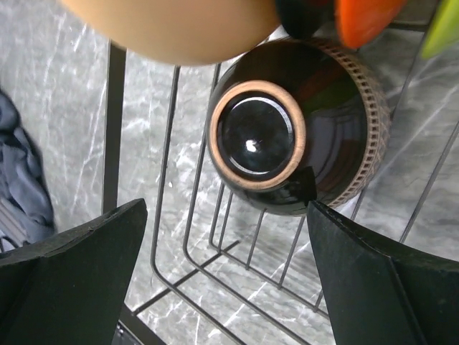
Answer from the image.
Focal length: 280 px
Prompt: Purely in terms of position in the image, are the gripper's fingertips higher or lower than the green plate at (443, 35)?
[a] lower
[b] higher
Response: [a] lower

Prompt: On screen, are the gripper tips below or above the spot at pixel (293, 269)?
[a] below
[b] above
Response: [b] above

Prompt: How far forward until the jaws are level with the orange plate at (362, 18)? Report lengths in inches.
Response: 0.7 in

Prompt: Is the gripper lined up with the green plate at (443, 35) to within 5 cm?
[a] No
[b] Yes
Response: [a] No

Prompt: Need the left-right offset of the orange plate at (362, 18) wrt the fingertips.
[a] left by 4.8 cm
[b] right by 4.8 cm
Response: [b] right by 4.8 cm

